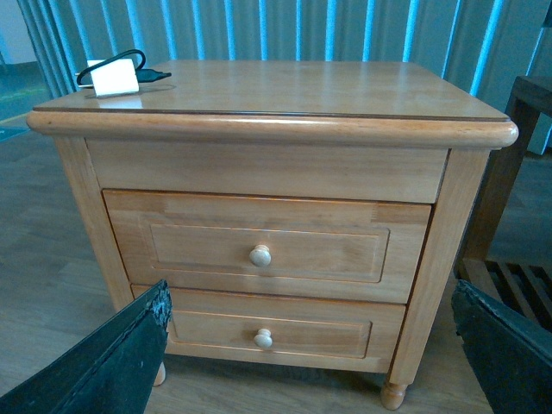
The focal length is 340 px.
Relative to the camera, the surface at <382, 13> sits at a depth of 1.37 m.
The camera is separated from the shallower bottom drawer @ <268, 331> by 0.49 m.
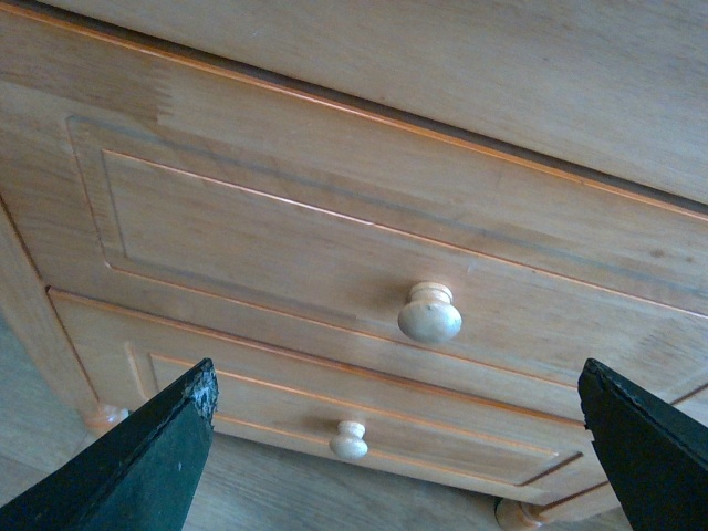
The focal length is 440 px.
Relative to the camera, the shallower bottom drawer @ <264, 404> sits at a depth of 0.29 m.
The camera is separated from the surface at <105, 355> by 0.28 m.
